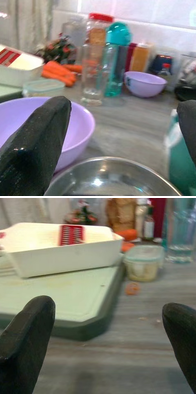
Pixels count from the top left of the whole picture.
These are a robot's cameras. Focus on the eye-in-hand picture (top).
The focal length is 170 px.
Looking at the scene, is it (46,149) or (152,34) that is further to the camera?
(152,34)

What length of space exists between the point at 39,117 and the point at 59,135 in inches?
0.61

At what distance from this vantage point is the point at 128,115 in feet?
1.355

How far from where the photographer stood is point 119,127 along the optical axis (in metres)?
0.354

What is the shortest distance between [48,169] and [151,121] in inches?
14.12

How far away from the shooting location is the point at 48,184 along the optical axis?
0.075m

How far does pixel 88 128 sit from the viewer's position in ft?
0.756

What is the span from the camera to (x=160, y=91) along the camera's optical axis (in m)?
0.523

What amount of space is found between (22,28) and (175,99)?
2.915 ft

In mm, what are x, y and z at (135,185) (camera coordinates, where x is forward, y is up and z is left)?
(200, -107, -46)

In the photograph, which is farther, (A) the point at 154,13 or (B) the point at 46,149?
(A) the point at 154,13

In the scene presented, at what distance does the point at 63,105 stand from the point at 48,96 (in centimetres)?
31.0

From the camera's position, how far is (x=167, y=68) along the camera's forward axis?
1.944ft

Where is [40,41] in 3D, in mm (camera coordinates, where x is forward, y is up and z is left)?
(944, 320, 320)

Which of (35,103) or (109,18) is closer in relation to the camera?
(35,103)

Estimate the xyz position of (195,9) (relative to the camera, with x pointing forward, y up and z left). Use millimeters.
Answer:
(595, 333, -367)

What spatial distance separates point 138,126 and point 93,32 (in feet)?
1.532

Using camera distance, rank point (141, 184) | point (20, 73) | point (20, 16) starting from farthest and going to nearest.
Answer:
1. point (20, 16)
2. point (20, 73)
3. point (141, 184)

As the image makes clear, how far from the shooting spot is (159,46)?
663mm

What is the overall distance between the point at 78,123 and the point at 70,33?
25.33 inches

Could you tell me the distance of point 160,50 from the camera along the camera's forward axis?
0.638m

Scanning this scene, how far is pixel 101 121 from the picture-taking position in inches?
14.45

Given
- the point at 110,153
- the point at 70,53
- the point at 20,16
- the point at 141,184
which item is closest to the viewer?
the point at 141,184
